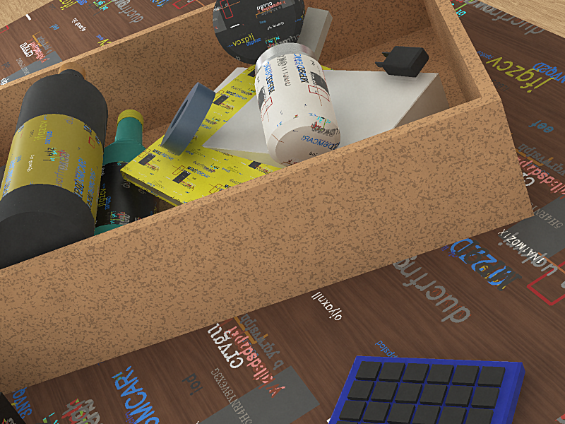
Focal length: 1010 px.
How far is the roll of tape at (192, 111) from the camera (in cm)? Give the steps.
Actual size ≈ 6.9 cm
Endpoints: (169, 150), (207, 88)
Size in the image = √((207 - 169)² + (150 - 88)²) = 73 px
Depth = focal length × actual size / size in the image = 1010 × 6.9 / 73 = 95.5 cm
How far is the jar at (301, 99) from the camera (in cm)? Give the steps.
Actual size ≈ 6.2 cm
Endpoints: (260, 111), (329, 92)
Size in the image = √((329 - 260)² + (111 - 92)²) = 72 px
Depth = focal length × actual size / size in the image = 1010 × 6.2 / 72 = 87.0 cm
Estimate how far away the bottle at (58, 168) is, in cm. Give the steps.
Actual size ≈ 8.5 cm
Endpoints: (7, 162), (101, 173)
Size in the image = √((101 - 7)² + (173 - 162)²) = 95 px
Depth = focal length × actual size / size in the image = 1010 × 8.5 / 95 = 90.4 cm
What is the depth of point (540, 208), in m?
0.854
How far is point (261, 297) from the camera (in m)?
0.879
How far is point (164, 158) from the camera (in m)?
0.988
